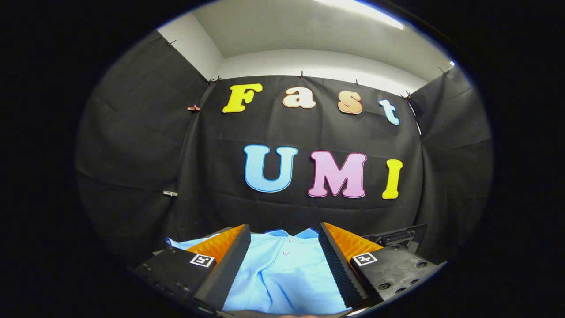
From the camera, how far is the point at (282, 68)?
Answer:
97.9 cm
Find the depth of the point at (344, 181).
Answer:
76.1 cm
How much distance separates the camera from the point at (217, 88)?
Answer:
99.3 cm
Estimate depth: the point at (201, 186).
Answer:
87.4 cm
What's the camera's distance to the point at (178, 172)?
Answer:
87.3 cm
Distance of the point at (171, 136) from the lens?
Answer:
80.2 cm
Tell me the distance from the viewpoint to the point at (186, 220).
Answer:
83.0 cm
